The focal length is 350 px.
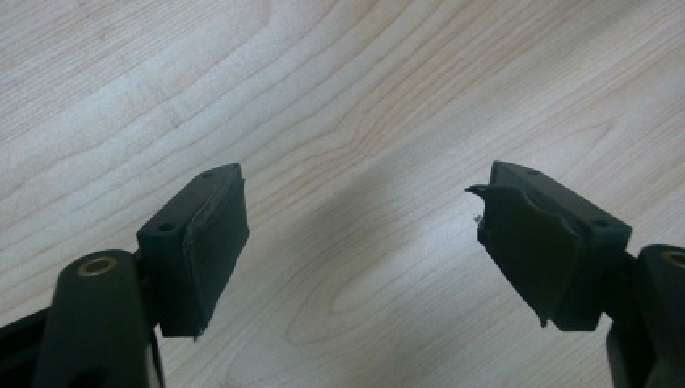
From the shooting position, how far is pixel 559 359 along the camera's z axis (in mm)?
153

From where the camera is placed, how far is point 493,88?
6.13 inches

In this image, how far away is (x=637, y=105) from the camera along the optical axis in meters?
0.161

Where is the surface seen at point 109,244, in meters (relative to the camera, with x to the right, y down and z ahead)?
(-0.094, 0.021, 0.141)

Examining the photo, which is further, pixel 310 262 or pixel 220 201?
pixel 310 262

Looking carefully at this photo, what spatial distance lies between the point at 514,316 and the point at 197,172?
0.490ft

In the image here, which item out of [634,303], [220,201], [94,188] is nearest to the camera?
[634,303]

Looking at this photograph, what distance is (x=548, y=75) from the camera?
15.8 cm

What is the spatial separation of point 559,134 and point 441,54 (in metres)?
0.065

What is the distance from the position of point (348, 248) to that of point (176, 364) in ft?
0.275

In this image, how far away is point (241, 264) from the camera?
5.69 inches

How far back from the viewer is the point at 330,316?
0.481 ft

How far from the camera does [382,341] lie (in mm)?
148

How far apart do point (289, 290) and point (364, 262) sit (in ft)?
0.109

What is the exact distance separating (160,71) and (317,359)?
0.448 feet

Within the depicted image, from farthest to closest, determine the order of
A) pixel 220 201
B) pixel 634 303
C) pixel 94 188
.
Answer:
pixel 94 188
pixel 220 201
pixel 634 303

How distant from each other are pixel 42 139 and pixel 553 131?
0.217 metres

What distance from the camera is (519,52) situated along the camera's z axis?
0.157 meters

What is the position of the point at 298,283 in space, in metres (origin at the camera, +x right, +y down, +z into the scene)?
(-0.018, 0.038, 0.146)

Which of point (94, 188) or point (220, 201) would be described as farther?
point (94, 188)

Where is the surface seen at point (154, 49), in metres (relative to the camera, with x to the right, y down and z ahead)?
(-0.078, -0.060, 0.145)

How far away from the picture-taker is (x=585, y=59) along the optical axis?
160 millimetres

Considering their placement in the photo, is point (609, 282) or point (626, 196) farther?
point (626, 196)
